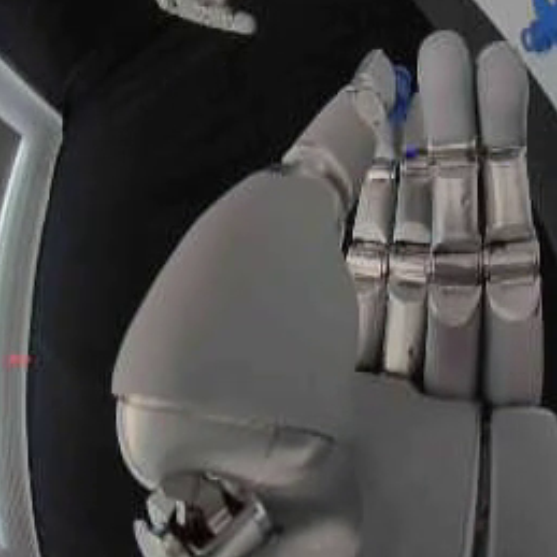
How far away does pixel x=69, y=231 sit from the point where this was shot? approx. 996 millimeters
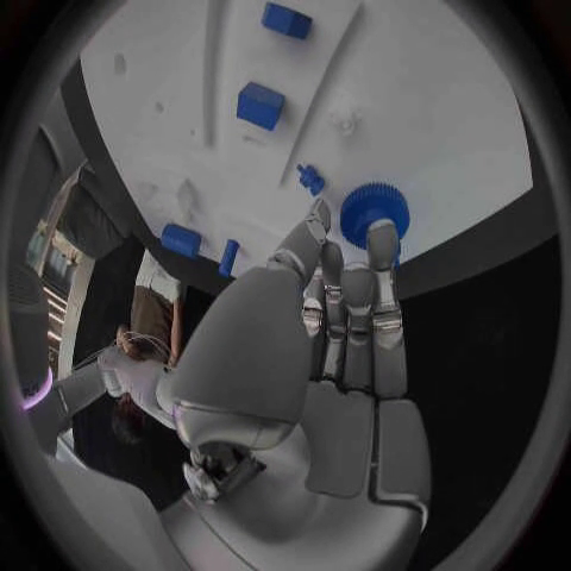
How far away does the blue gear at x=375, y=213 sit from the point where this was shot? approx. 107 millimeters
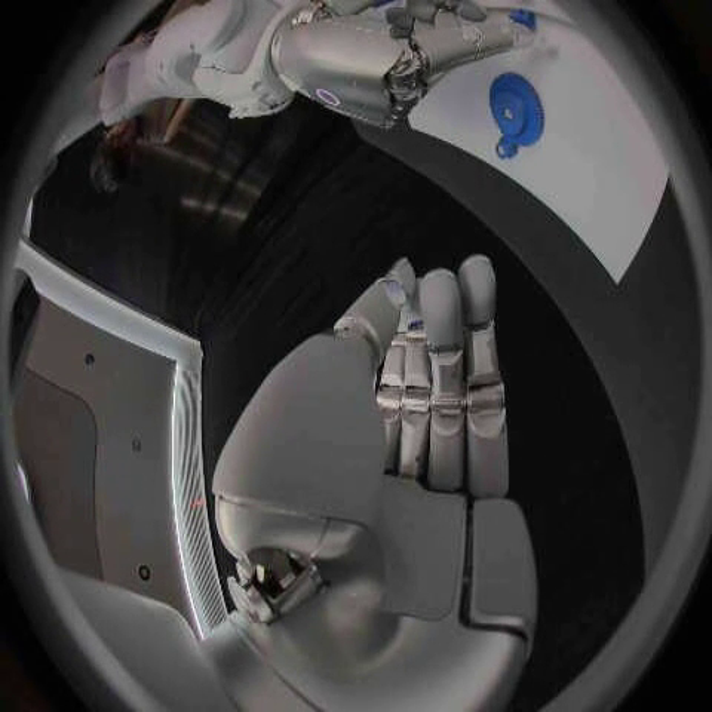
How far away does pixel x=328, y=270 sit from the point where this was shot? approx. 734 millimeters
